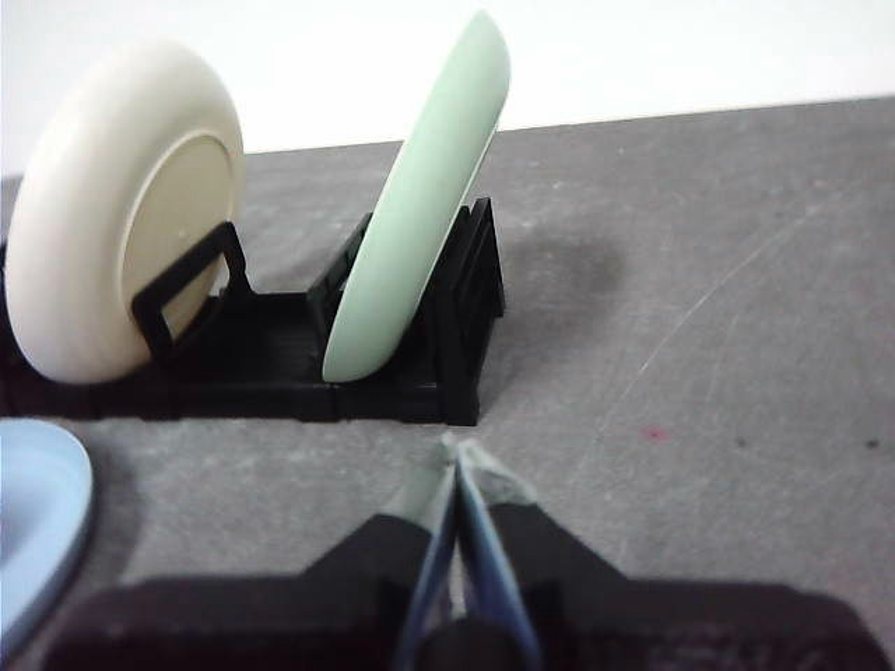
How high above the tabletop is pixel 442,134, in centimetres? 14.9
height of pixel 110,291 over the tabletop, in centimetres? 9.1
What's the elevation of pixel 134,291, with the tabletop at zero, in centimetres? 7.9
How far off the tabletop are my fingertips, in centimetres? 12.2
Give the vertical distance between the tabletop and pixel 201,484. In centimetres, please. 0.0
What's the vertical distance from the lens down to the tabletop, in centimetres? 21.6
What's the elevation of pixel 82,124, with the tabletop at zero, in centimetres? 16.7
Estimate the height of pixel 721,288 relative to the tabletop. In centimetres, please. 0.0
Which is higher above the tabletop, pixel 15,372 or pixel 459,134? pixel 459,134
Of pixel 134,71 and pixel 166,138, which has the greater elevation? pixel 134,71
